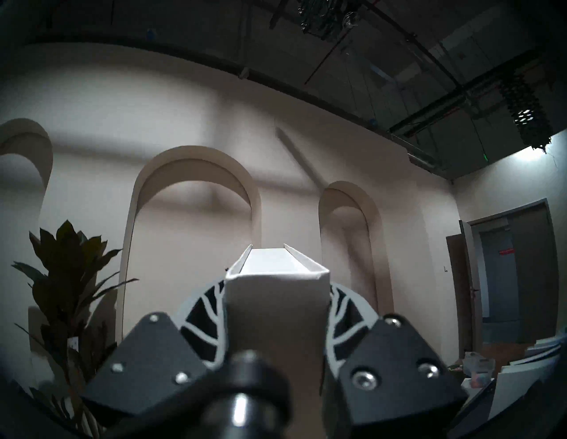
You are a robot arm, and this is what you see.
Input: Out of the spot at pixel (353, 37) and the spot at pixel (410, 135), which one is the farther away?
Output: spot at pixel (410, 135)
Input: For this image, is the spot at pixel (257, 53) less than 5 feet away from the camera?
Output: nope
Input: distance camera the spot at pixel (419, 159)
Report lengths in feet. No need to be exact. Leave out the unit.
Output: 10
Input: What's the camera depth reading for the spot at pixel (257, 56)? Report lengths in feet. No need to be exact. Leave out the unit.
Output: 8
Input: Which of the two, the spot at pixel (364, 89) or the spot at pixel (197, 187), is further from the camera?
Output: spot at pixel (364, 89)
Input: Give me the direct distance from the spot at pixel (410, 135) to the spot at pixel (257, 53). Report lengths in feet. No need to be exact. Leave out the unit.
Output: 10
